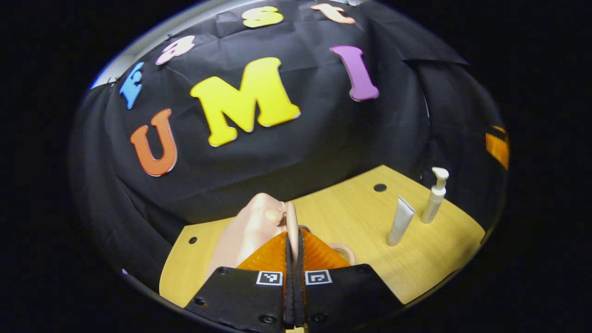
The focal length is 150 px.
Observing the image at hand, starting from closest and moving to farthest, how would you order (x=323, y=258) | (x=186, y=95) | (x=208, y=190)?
(x=323, y=258), (x=186, y=95), (x=208, y=190)

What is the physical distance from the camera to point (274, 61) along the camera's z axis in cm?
41.6

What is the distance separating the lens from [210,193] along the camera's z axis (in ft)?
1.85

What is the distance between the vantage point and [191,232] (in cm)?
52.3

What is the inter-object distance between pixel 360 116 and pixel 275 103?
1.155 feet

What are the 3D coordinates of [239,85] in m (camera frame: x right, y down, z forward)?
(-0.209, -0.347, 0.433)

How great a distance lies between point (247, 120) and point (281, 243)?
49.1 cm

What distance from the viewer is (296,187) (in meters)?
0.62

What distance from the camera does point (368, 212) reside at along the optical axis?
1.359 feet

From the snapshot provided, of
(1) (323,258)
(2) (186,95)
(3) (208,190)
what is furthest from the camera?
(3) (208,190)

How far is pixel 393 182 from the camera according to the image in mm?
497

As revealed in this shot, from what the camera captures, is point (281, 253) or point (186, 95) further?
point (186, 95)

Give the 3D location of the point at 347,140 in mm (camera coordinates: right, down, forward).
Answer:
(214, -130, 574)

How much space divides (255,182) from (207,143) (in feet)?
0.88

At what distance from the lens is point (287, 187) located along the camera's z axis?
2.010 ft

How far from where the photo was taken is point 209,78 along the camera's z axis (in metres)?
0.39

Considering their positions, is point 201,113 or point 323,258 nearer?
point 323,258

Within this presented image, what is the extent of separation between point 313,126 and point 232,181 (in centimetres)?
40.9

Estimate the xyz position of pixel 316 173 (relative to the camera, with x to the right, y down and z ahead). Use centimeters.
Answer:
(8.8, 2.8, 61.0)

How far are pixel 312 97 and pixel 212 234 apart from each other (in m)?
0.75

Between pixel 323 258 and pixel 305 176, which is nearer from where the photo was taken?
pixel 323 258

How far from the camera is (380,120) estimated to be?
1.808ft

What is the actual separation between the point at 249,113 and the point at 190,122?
25.3 cm
